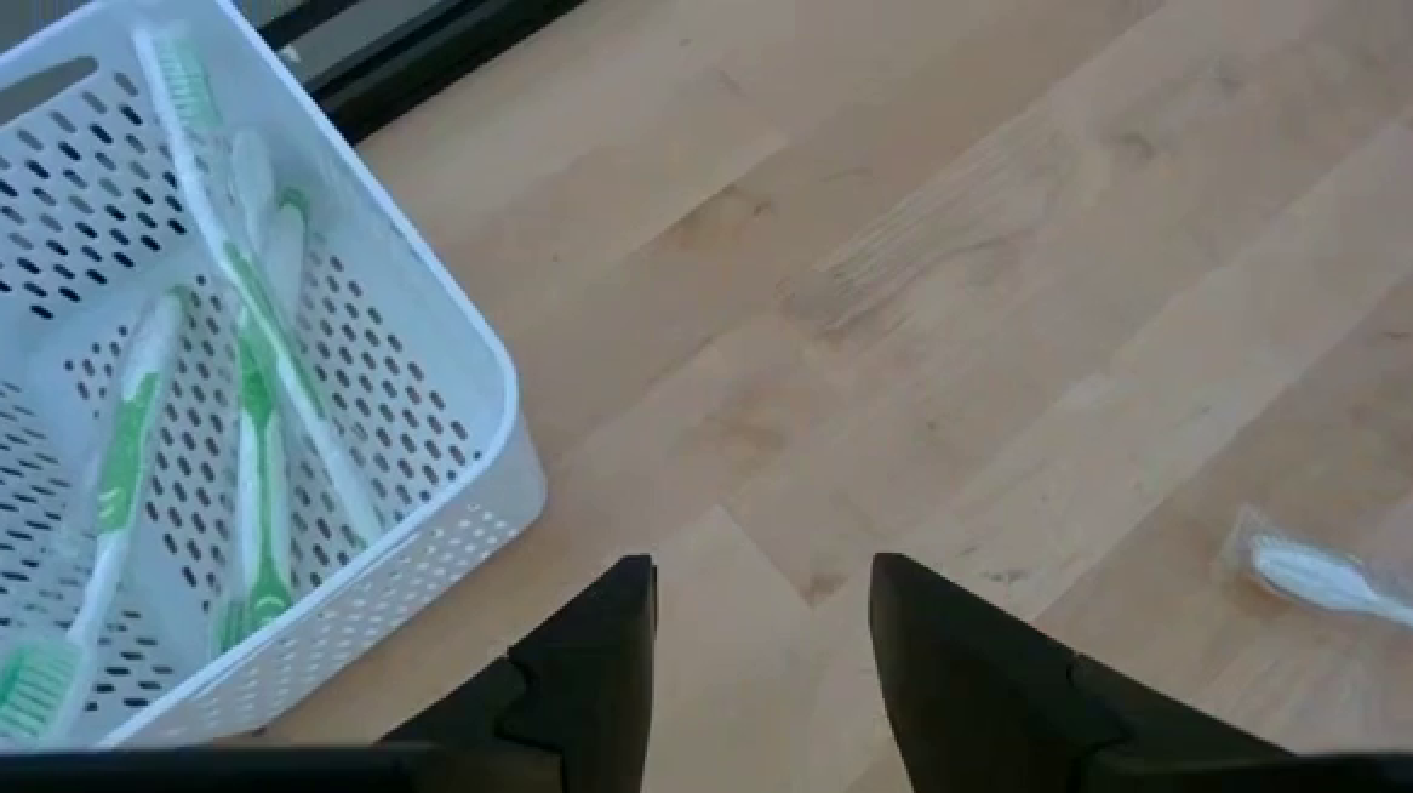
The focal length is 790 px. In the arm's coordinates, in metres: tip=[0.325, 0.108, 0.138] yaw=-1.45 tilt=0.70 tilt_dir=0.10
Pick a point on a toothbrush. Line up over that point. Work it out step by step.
Toothbrush: at (39, 692)
Spot straight below the gripper: (710, 665)
Error right in the image ≈ -0.152 m
Error up in the image ≈ -0.013 m
Image right, in the arm's axes = (cos(yaw), sin(yaw)) = (cos(-1.45), sin(-1.45)) = (0.121, -0.993)
Image up, in the arm's axes = (-sin(yaw), cos(yaw)) = (0.993, 0.121)
Move = error right * image right + error up * image up = -0.152 * (0.121, -0.993) + (-0.013) * (0.993, 0.121) = (-0.031, 0.149) m
Goal = tip + move = (0.325, 0.108) + (-0.031, 0.149) = (0.294, 0.257) m
Length of the move = sqrt((-0.031)^2 + 0.149^2) = 0.152 m
Already lined up (within 0.02 m)? 0.152 >= 0.02, so no
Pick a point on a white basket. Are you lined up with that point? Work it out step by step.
White basket: at (52, 234)
Spot straight below the gripper: (710, 665)
Error right in the image ≈ -0.222 m
Error up in the image ≈ 0.136 m
Image right, in the arm's axes = (cos(yaw), sin(yaw)) = (cos(-1.45), sin(-1.45)) = (0.121, -0.993)
Image up, in the arm's axes = (-sin(yaw), cos(yaw)) = (0.993, 0.121)
Move = error right * image right + error up * image up = -0.222 * (0.121, -0.993) + 0.136 * (0.993, 0.121) = (0.108, 0.237) m
Goal = tip + move = (0.325, 0.108) + (0.108, 0.237) = (0.433, 0.345) m
Length of the move = sqrt(0.108^2 + 0.237^2) = 0.260 m
Lined up (within 0.02 m)? 0.260 >= 0.02, so no
